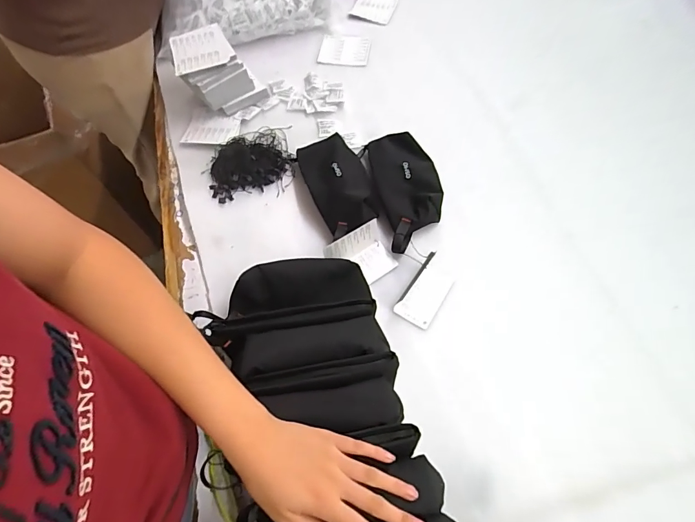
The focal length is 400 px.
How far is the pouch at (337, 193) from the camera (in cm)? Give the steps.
Edge pixels: (316, 141), (359, 227)
Real size ≈ 15.2 cm
Size in the image = sqrt((359 - 316)^2 + (227 - 141)^2) = 96 px
Depth = focal length * real size / size in the image = 400 * 15.2 / 96 = 63.3 cm
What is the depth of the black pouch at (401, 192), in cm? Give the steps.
Edge pixels: (367, 144), (404, 253)
Real size ≈ 18.1 cm
Size in the image = sqrt((404 - 367)^2 + (253 - 144)^2) = 115 px
Depth = focal length * real size / size in the image = 400 * 18.1 / 115 = 63.0 cm
